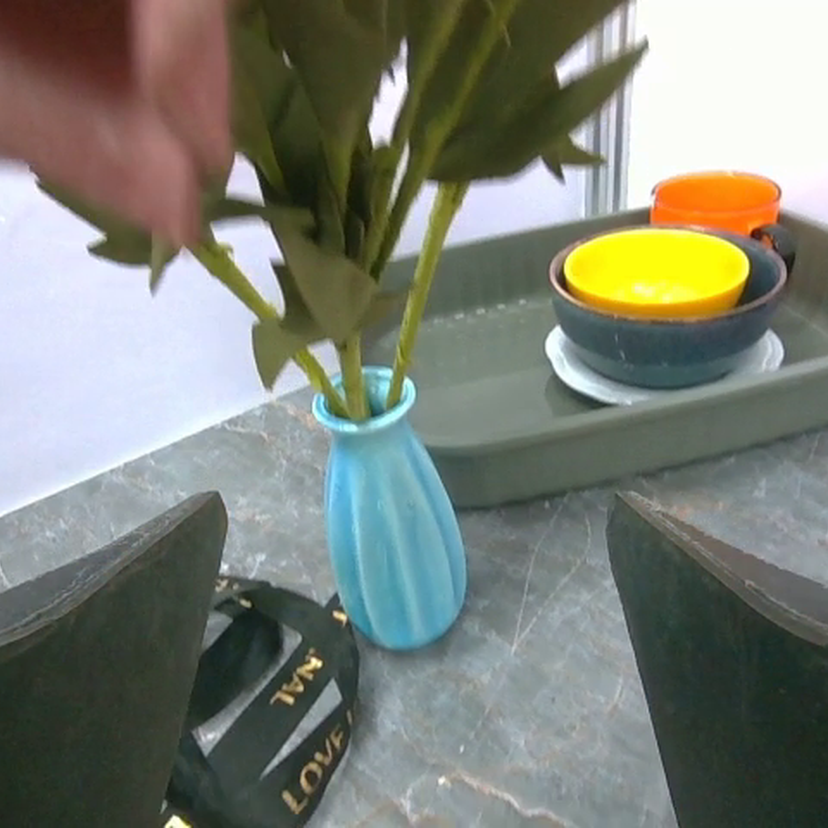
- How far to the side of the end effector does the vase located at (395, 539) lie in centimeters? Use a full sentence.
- The left/right gap between the gripper fingers and the vase located at (395, 539) measures 0.9 centimetres left.
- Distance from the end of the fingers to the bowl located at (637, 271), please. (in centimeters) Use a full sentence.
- The straight-line distance between the gripper tips and the bowl located at (637, 271) is 36.8 centimetres.
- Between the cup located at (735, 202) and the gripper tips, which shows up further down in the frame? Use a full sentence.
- In the frame, the gripper tips appear further down.
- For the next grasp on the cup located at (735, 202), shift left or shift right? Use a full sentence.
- To bring the tool in line with the cup located at (735, 202), nudge it right.
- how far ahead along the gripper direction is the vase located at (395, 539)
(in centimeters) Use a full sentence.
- The along-axis distance from the fingertips to the vase located at (395, 539) works out to 5.1 centimetres.
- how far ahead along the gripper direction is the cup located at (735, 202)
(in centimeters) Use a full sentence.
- Moving straight along its axis, the tool tip reaches the level of the cup located at (735, 202) after 35.1 centimetres.
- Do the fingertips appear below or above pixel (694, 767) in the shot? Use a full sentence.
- In the shot, the fingertips are above pixel (694, 767).
